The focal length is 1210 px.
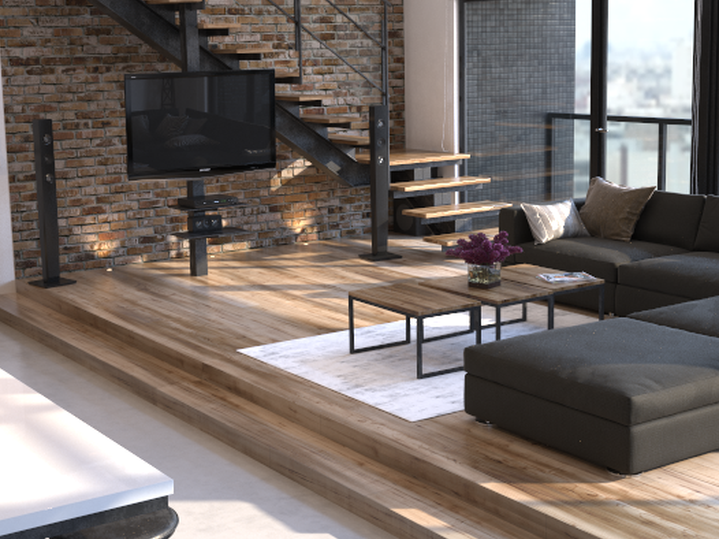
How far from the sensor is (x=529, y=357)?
203 inches

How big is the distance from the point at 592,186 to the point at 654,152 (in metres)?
0.67

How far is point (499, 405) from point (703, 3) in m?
4.05

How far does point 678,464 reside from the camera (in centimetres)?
489

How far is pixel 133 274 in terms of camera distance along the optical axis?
9.15 m

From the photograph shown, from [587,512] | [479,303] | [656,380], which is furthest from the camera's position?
[479,303]

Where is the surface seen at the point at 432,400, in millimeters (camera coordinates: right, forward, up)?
(347, 5789, -620)

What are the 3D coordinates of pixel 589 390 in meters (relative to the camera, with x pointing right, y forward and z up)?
(0.90, 4.80, -0.47)

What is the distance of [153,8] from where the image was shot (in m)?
8.79

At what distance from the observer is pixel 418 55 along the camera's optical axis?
1062 centimetres

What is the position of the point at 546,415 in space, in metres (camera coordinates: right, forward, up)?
(0.77, 5.02, -0.60)

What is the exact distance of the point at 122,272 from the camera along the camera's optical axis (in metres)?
9.21

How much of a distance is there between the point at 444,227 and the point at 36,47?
350 cm

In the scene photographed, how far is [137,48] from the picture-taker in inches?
368

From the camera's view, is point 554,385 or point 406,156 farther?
point 406,156

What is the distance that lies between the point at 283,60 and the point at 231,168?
1601mm

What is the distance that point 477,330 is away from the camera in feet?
20.7

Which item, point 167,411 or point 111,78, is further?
point 111,78

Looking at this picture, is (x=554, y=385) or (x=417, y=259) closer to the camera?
(x=554, y=385)

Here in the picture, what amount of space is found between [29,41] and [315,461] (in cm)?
491

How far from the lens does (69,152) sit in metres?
9.14

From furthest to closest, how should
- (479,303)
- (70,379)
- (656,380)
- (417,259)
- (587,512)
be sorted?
(417,259)
(70,379)
(479,303)
(656,380)
(587,512)

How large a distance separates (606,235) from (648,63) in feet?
4.68
